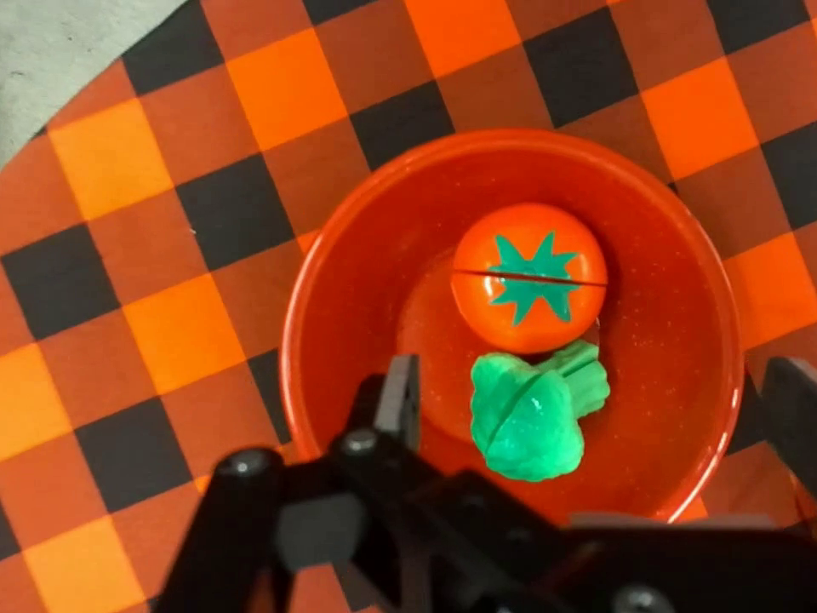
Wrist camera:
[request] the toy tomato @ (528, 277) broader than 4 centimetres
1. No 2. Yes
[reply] 2
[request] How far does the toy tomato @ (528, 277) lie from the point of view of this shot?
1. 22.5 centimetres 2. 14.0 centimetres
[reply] 1
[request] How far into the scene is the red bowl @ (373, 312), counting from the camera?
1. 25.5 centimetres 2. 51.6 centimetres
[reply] 1
